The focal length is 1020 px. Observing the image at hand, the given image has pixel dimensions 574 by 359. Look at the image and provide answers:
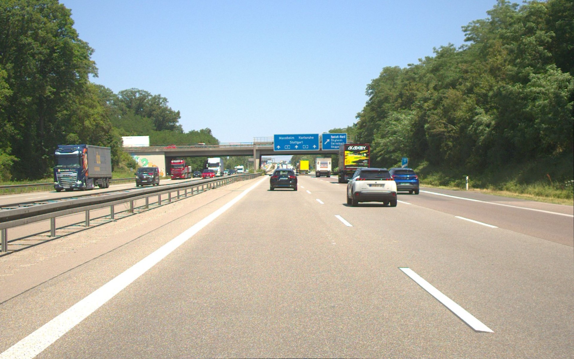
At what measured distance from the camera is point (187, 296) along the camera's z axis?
12.3 m

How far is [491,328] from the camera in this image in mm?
9817

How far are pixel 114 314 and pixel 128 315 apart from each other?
214 mm

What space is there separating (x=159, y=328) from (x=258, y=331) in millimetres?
943

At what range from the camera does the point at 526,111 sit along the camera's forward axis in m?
71.4

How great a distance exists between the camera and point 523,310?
11208 mm

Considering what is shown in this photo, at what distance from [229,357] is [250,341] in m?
0.65

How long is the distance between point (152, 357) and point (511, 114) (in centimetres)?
7112

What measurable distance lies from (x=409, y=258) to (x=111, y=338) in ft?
28.7

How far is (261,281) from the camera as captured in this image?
1372cm

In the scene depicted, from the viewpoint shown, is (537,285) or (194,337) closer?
(194,337)

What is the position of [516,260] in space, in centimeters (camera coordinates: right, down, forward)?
(385, 140, 1706)

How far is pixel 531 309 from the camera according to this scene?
1120 cm

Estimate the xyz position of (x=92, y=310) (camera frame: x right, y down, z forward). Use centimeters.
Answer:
(-204, 141, 1083)

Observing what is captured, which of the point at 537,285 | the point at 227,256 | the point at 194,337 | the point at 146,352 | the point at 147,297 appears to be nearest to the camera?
the point at 146,352

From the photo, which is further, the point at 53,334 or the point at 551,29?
the point at 551,29

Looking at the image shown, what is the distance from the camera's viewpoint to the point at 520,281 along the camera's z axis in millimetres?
14000

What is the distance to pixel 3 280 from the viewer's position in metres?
13.5

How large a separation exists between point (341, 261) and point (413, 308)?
5.44 metres

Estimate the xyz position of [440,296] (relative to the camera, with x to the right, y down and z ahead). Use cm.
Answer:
(186, 142, 1224)

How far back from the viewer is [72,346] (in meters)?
8.67

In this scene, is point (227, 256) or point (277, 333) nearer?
point (277, 333)

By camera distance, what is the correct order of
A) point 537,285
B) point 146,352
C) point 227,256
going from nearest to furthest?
point 146,352 < point 537,285 < point 227,256
